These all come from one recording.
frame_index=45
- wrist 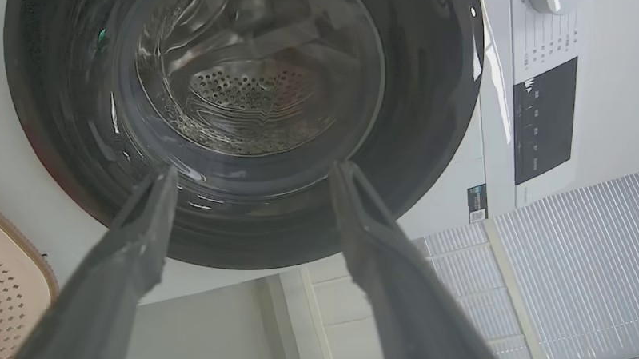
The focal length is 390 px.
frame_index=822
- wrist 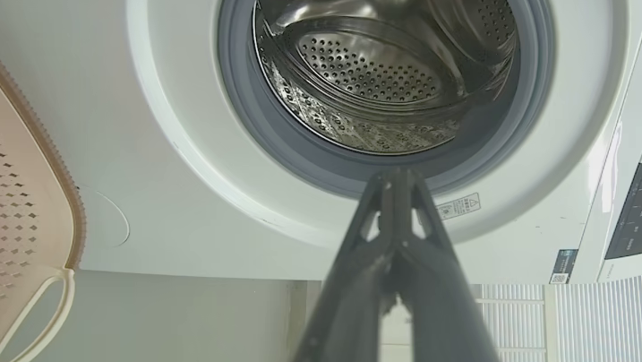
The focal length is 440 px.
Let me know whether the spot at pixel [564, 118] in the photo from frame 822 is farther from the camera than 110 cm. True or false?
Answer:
False.
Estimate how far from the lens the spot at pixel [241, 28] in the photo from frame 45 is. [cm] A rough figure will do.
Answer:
44
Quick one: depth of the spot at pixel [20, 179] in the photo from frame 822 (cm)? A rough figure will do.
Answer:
52
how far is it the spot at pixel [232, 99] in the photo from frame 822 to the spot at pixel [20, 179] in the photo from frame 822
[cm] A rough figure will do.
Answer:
24
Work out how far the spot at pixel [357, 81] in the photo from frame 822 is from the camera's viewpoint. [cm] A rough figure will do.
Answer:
52
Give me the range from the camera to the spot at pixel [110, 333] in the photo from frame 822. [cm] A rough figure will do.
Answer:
84
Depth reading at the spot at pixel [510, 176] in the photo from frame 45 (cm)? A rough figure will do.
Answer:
57
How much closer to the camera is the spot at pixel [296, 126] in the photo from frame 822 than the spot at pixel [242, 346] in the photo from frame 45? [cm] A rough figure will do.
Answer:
91
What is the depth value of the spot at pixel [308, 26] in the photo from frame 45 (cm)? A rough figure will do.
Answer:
44
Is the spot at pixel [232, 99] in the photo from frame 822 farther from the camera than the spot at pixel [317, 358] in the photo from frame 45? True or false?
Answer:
False.
